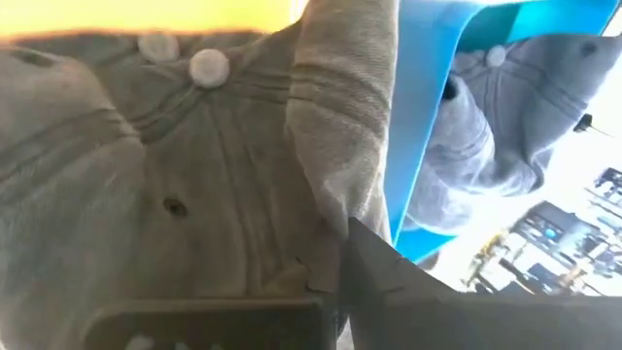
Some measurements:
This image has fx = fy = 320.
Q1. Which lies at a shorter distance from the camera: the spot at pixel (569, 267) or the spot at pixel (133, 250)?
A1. The spot at pixel (133, 250).

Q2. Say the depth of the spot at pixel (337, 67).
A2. Around 124 mm.

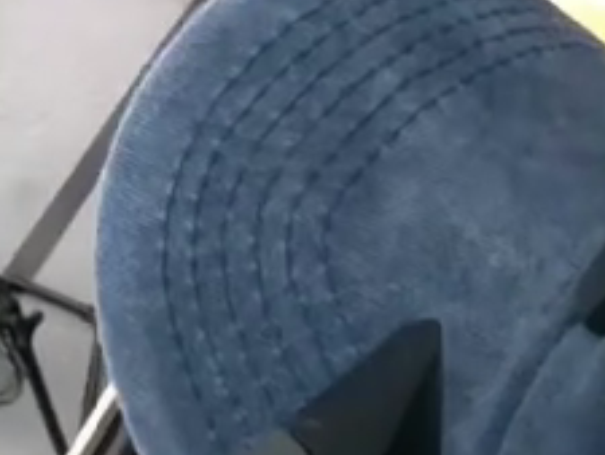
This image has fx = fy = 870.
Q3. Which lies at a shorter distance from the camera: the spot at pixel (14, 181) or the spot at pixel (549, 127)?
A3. The spot at pixel (549, 127).

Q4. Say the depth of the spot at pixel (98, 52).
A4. Around 2138 mm.

